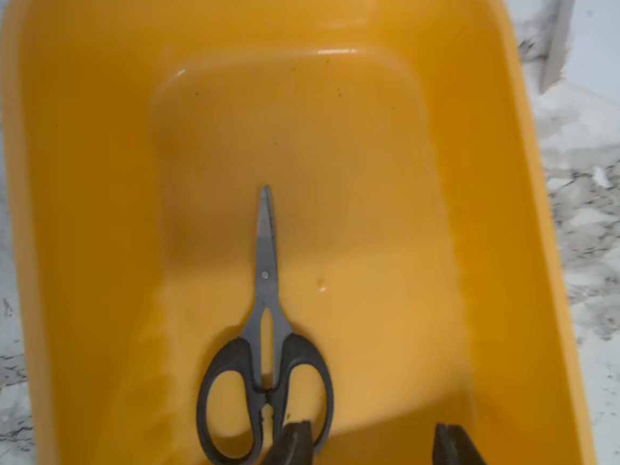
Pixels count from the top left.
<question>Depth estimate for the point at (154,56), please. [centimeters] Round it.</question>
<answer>Maybe 18cm.</answer>
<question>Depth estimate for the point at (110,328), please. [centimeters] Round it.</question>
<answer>Maybe 15cm.</answer>
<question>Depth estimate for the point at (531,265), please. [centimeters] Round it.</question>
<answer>Maybe 12cm.</answer>
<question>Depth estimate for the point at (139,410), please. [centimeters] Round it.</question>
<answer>Maybe 16cm.</answer>
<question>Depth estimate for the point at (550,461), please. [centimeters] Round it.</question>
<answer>Maybe 12cm.</answer>
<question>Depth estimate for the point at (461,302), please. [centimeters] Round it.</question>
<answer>Maybe 18cm.</answer>
